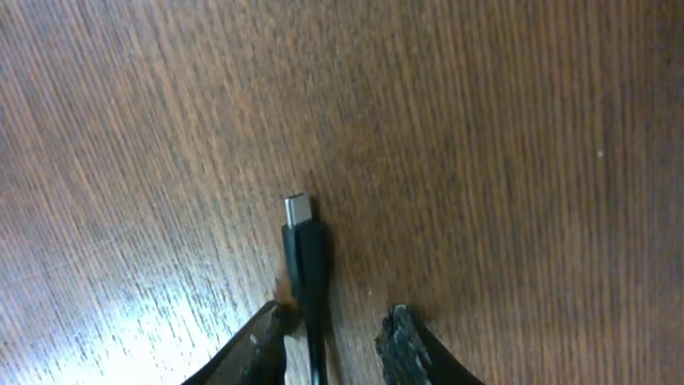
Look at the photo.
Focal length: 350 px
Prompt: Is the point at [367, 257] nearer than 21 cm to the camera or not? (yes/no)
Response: yes

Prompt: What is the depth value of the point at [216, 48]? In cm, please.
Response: about 8.1 cm

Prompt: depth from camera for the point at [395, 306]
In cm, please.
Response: about 9.3 cm

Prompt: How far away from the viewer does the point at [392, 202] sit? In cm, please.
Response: about 9.0 cm

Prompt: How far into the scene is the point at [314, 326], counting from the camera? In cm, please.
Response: about 9.4 cm

